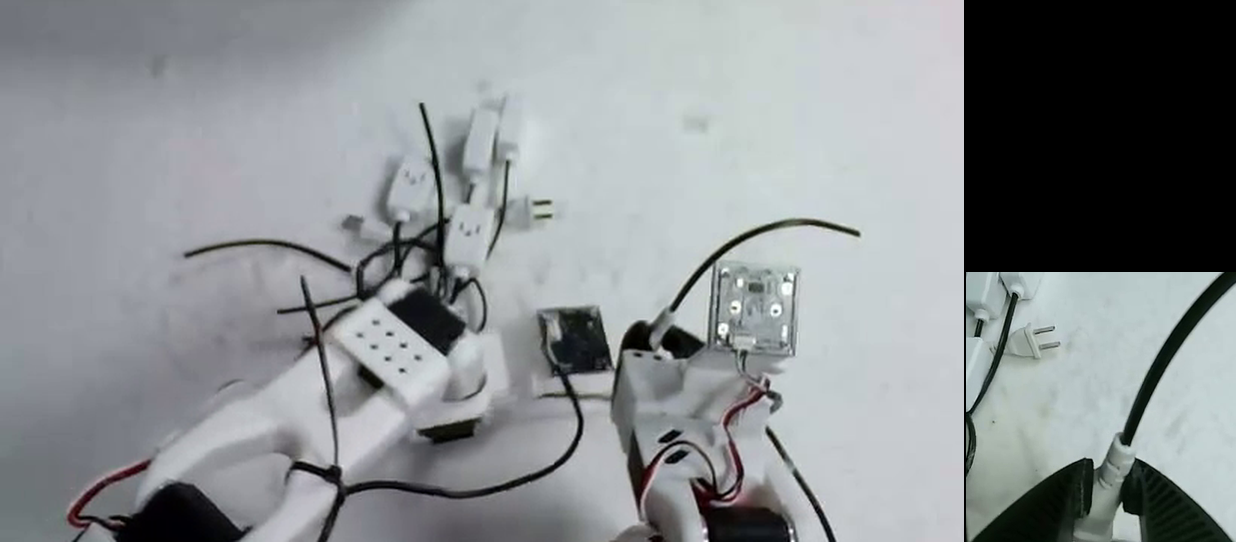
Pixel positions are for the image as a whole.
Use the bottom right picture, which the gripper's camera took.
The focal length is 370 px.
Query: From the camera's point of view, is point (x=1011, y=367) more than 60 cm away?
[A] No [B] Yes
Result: A
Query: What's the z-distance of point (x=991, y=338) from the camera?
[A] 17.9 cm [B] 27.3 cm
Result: B
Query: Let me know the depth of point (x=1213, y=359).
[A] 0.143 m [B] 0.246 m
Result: B
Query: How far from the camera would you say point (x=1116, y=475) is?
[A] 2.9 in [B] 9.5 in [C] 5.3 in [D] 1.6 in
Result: C
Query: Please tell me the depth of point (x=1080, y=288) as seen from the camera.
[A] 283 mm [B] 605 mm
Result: A
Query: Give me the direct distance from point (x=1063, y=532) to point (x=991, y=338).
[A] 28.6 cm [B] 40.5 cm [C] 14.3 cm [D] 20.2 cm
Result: D
